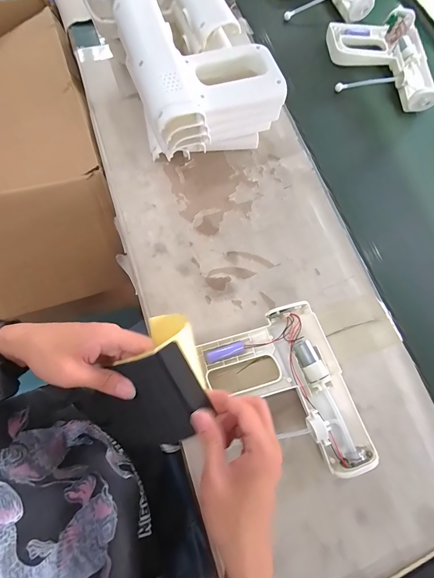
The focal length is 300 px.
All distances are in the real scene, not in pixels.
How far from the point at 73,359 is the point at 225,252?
0.267 m

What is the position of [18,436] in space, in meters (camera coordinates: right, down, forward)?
(-0.207, 0.155, 0.321)

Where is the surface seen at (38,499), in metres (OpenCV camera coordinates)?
(-0.152, 0.180, 0.263)

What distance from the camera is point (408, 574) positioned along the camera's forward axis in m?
0.354

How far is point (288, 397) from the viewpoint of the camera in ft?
1.360

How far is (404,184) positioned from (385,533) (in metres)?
0.658

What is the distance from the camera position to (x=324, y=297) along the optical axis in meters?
0.451

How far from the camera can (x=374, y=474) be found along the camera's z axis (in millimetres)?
388

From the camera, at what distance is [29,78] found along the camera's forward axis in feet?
1.836

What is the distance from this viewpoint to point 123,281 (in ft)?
1.963

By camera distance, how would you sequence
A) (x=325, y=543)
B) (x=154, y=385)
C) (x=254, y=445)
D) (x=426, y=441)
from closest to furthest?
(x=254, y=445)
(x=325, y=543)
(x=426, y=441)
(x=154, y=385)

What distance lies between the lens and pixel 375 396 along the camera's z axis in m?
0.414

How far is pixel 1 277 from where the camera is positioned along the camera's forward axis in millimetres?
547

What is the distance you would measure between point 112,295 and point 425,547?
601mm

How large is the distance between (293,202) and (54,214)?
1.328 feet

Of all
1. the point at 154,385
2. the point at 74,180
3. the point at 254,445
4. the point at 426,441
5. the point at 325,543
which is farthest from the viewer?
the point at 154,385

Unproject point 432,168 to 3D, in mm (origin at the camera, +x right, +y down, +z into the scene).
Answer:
(470, -264, 645)

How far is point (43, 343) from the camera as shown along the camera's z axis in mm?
290

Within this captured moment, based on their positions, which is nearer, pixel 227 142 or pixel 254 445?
pixel 254 445

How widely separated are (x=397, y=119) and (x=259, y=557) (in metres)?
0.735

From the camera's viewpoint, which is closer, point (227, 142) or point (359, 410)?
point (359, 410)

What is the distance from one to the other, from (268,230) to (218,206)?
91 millimetres

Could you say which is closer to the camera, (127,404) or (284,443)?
(284,443)
